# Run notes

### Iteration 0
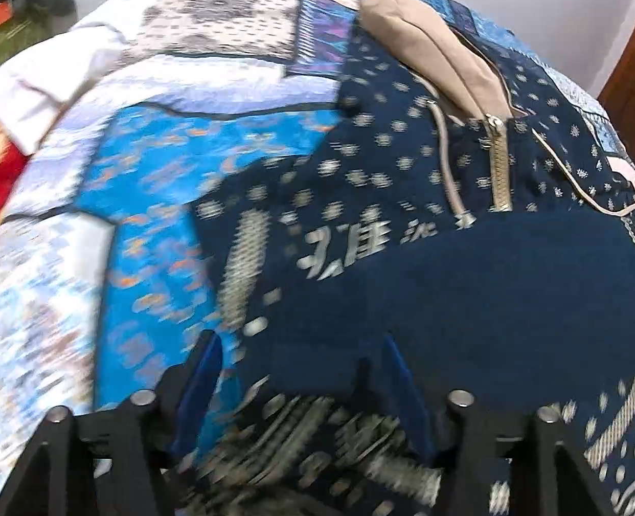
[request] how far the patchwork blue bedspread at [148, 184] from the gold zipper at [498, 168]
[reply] 25.3 cm
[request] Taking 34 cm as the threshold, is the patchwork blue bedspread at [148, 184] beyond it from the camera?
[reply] no

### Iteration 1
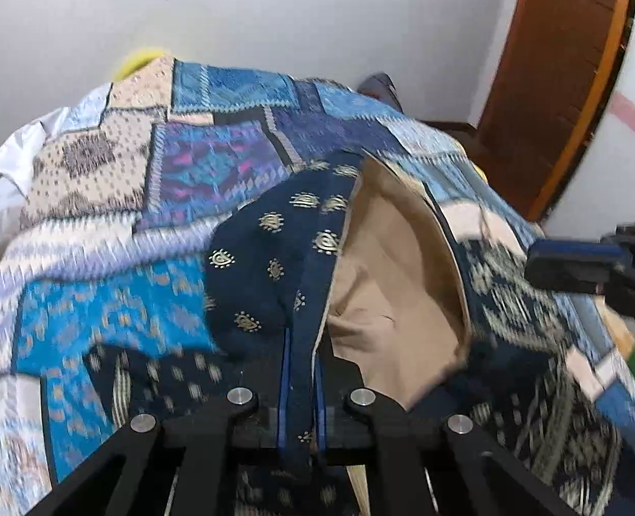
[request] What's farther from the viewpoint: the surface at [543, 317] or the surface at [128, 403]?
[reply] the surface at [543, 317]
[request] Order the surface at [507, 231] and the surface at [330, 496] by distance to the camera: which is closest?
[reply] the surface at [330, 496]
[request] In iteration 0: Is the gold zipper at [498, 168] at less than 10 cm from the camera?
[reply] no
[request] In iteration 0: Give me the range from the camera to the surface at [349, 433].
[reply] 14.6 cm
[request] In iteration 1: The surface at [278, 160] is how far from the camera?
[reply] 39.6 cm
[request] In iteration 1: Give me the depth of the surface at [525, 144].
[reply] 161.6 cm
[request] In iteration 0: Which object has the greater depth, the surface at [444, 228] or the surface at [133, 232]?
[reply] the surface at [444, 228]
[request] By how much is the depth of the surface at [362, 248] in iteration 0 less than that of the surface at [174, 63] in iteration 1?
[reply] 32.5 cm
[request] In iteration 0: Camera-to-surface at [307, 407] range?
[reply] 15.1 cm
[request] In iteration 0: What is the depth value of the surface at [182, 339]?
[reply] 15.5 cm
